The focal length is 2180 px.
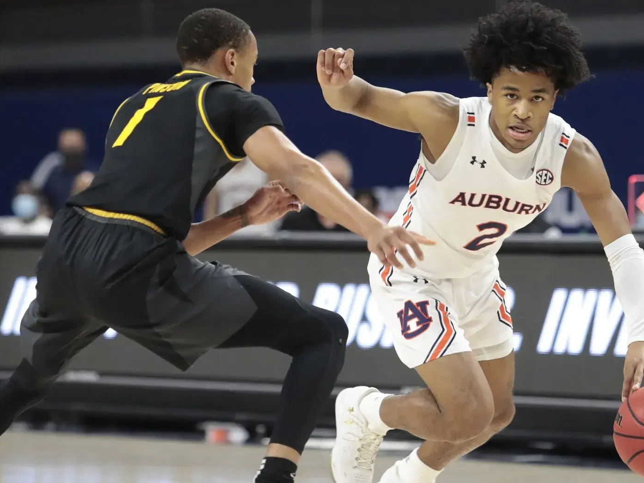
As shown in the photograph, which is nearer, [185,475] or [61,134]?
[185,475]

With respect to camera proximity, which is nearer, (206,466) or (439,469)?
(439,469)

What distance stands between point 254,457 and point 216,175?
4.99 metres

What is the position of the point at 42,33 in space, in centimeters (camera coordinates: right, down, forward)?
(-394, -293, 3083)

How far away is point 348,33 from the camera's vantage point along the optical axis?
27170mm

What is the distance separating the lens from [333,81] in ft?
27.0

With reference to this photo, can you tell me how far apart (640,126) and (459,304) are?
1360 cm

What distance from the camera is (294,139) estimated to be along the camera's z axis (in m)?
25.1

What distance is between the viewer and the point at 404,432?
13136 mm

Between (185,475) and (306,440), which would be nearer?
(306,440)

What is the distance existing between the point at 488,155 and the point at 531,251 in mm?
4729

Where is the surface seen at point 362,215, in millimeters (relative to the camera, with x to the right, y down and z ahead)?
(124, -80, 6737)

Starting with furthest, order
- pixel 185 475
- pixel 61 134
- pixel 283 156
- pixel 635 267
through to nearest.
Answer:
pixel 61 134, pixel 185 475, pixel 635 267, pixel 283 156

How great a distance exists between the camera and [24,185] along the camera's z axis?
2466 cm

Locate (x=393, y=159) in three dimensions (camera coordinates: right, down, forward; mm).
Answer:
(787, -902, 24102)

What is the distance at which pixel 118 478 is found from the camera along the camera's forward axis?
11082 mm

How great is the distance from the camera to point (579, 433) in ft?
40.2

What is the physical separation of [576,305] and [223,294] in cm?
538

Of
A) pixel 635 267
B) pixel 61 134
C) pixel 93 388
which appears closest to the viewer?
pixel 635 267

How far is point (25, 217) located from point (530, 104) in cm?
1283

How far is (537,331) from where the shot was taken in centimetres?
1281

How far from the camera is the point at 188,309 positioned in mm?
7556

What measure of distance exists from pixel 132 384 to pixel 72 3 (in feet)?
54.7
